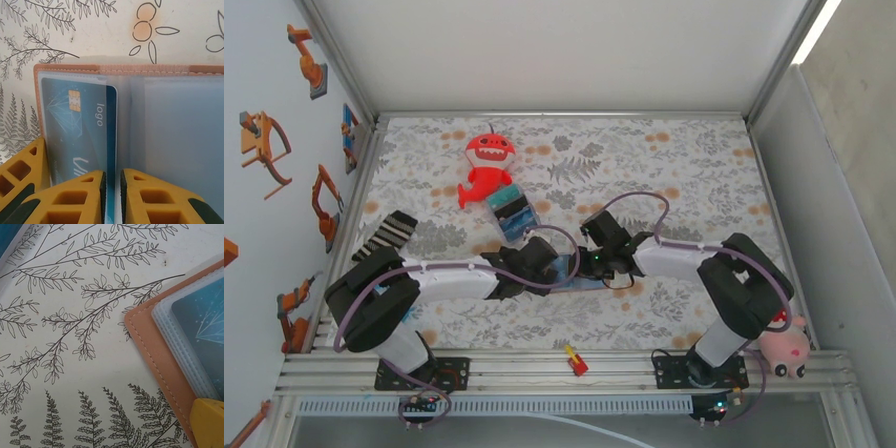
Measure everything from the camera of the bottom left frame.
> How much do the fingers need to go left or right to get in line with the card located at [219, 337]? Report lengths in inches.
right by 2.3
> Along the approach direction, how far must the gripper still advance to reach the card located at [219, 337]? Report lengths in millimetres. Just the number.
12
